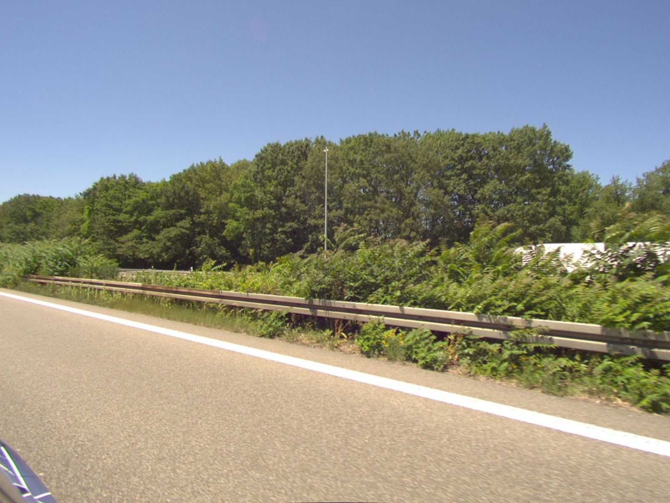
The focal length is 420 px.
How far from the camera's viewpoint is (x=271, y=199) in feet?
205

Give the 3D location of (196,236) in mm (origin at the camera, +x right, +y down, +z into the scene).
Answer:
(-25209, -2673, 76352)

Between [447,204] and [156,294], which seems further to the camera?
[447,204]

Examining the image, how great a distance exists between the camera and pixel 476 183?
190 feet

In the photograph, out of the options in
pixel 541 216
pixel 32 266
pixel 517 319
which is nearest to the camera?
pixel 517 319

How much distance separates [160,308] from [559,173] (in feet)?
193

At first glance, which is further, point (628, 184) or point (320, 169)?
point (628, 184)

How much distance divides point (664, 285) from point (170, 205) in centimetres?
7683

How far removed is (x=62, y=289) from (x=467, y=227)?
66.3 m

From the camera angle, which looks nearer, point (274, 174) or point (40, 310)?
point (40, 310)

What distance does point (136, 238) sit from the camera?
76.7 meters

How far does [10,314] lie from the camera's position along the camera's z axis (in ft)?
37.5

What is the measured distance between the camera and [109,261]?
17083 millimetres

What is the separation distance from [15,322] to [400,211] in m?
57.7

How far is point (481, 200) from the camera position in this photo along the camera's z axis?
57551 millimetres

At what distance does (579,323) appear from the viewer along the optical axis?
4852 mm

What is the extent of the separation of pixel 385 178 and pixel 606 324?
5669cm

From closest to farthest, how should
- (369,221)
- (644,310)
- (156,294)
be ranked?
(644,310), (156,294), (369,221)

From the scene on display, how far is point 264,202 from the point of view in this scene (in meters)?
63.9

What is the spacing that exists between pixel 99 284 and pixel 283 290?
9276 mm

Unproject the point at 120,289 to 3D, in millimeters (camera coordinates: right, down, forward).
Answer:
(-6717, 1152, 13207)

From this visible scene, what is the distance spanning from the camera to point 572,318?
202 inches

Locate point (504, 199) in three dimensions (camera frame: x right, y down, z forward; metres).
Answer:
(23.02, -6.81, 56.27)
